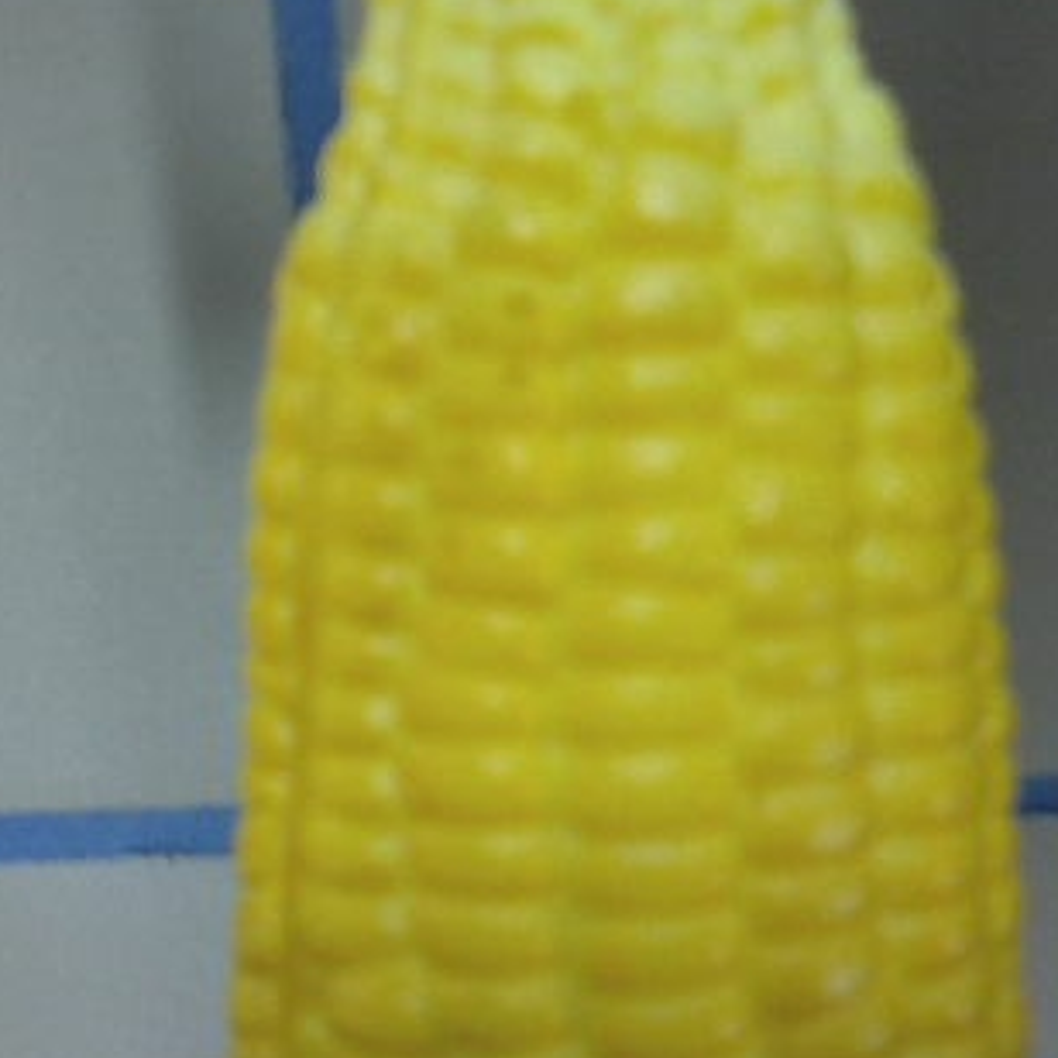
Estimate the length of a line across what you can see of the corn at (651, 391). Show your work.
Actual size ≈ 4.6 cm
Opposite edges: (266, 391), (970, 391)
Apparent size = 970 − 266 = 704 px
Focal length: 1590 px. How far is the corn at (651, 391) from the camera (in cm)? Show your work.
Distance from the camera = focal length × actual size / apparent size = 1590 × 4.6 / 704 = 10.4 cm
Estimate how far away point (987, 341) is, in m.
0.257
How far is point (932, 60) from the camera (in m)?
0.247
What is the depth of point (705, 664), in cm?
9.6
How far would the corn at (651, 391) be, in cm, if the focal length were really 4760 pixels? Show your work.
Distance from the camera = focal length × actual size / apparent size = 4760 × 4.6 / 704 = 31.1 cm
